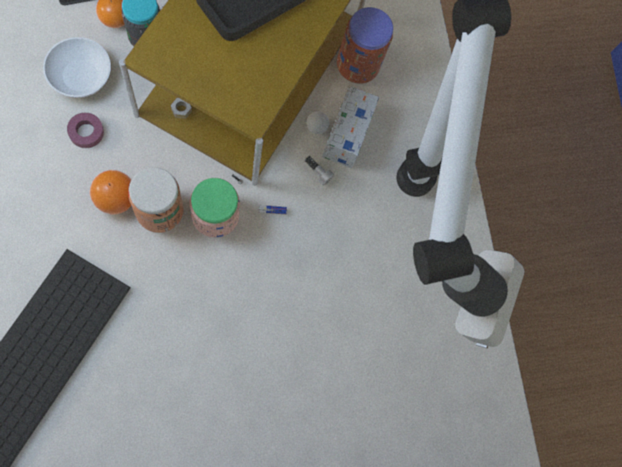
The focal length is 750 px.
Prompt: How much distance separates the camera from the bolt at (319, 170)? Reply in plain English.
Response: 1.4 m or so.

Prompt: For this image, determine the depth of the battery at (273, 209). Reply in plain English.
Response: The camera is 1.4 m from the battery at (273, 209).

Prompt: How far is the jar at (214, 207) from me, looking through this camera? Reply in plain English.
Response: About 1.3 m from the camera.

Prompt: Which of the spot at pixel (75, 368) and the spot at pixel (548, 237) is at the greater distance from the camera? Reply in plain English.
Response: The spot at pixel (548, 237) lies farther out.

